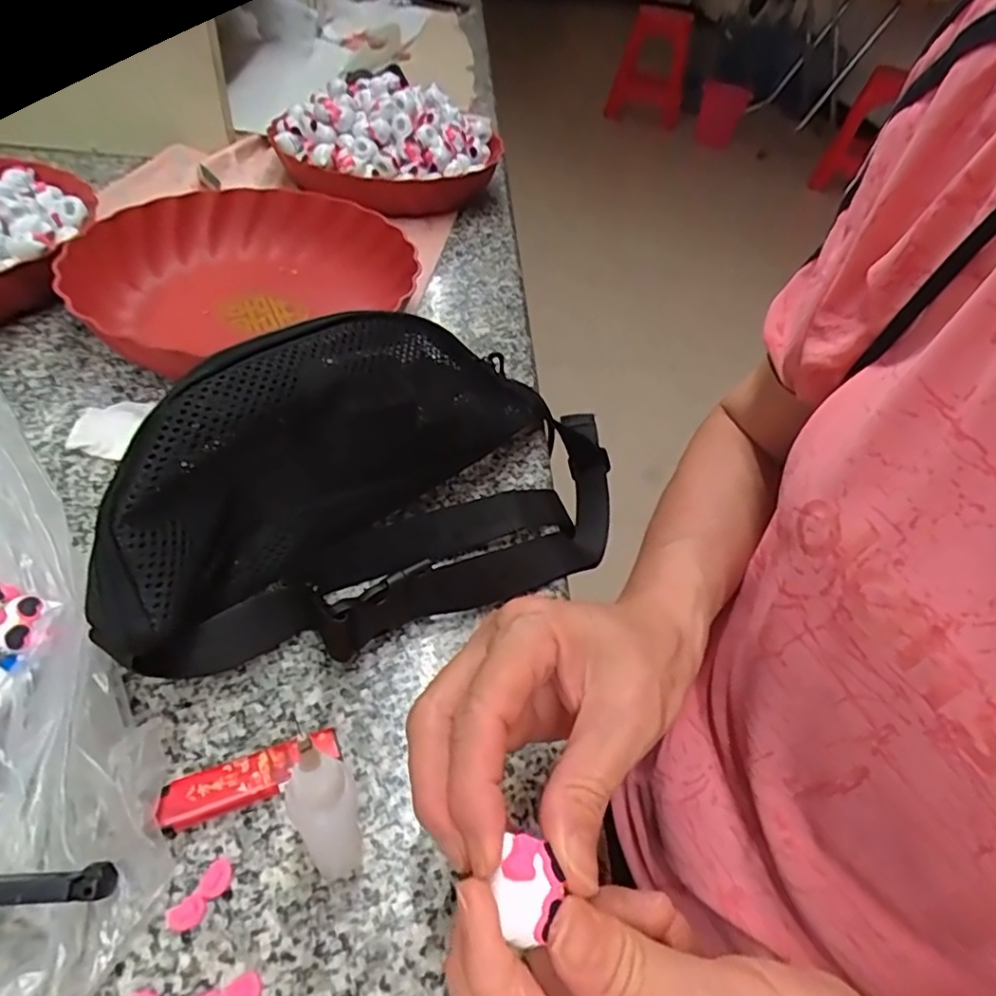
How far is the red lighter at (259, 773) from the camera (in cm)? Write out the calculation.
Opposite edges: (155, 815), (338, 746)
True size ~ 8.0 cm
Apparent size = sqrt((338 - 155)**2 + (815 - 746)**2) = 196 px
Focal length ~ 630 px
Distance from the camera = focal length * true size / apparent size = 630 * 8.0 / 196 = 25.7 cm
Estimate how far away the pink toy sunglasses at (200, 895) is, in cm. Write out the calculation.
Opposite edges: (230, 862), (169, 929)
True size ~ 3.4 cm
Apparent size = sqrt((230 - 169)**2 + (929 - 862)**2) = 91 px
Distance from the camera = focal length * true size / apparent size = 630 * 3.4 / 91 = 23.5 cm
